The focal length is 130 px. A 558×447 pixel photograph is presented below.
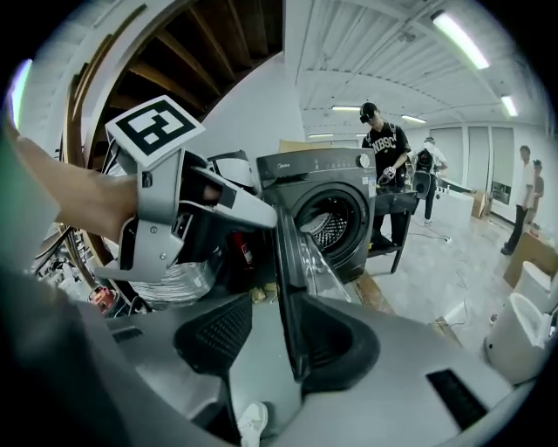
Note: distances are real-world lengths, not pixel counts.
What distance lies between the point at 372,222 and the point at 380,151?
3.286ft

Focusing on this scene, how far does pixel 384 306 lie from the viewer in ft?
1.918

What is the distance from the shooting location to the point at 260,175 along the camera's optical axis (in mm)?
498

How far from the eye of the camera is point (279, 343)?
1.913 feet

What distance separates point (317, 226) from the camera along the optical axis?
1.038 metres

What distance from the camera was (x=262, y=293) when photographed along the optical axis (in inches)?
34.23

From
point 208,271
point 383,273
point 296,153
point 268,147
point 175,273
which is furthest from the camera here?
point 268,147

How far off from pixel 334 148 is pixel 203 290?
971 millimetres

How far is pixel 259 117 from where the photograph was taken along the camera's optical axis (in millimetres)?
1349

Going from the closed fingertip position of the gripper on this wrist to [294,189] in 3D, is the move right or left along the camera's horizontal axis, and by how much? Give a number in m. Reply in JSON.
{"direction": "right", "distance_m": 0.066}

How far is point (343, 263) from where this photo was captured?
29.31 inches

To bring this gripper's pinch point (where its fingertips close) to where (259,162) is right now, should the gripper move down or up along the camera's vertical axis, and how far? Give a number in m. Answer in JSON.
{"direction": "up", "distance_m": 0.308}

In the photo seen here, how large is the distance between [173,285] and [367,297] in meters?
1.134

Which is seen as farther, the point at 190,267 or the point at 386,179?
the point at 386,179

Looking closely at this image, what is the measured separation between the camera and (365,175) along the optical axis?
0.542 metres

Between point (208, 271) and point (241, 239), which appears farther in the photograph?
point (241, 239)

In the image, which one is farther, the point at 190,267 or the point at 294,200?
the point at 190,267

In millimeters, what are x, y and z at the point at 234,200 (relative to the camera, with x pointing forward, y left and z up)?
(113, 40, 25)

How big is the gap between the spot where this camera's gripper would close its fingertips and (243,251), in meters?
0.948

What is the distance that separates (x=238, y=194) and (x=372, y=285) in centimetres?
101.4

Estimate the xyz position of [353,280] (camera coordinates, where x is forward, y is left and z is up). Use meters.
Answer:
(0.834, -0.527, -0.374)

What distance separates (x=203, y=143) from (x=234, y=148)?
0.424 metres

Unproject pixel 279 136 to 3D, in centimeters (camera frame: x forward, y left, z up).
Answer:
(148.7, 0.4, 117.2)

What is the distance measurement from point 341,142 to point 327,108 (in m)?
2.252

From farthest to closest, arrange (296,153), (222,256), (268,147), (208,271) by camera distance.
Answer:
(268,147), (222,256), (208,271), (296,153)

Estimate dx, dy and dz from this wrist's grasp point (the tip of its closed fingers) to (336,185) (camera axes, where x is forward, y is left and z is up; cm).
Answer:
(43.2, -25.9, 24.1)

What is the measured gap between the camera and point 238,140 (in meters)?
1.441
